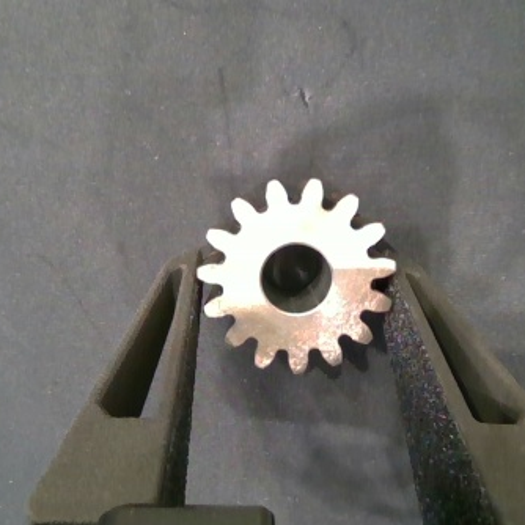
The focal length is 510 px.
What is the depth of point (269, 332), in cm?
11.4
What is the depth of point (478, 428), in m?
0.075
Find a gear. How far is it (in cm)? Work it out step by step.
Pixel: (297, 274)
Edges: (231, 205), (359, 341)
Size in pixels = √((359 - 231)² + (341 - 205)²) = 187 px
Real size ≈ 4.2 cm
Depth = focal length × real size / size in pixels = 510 × 4.2 / 187 = 11.5 cm
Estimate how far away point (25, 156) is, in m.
0.134
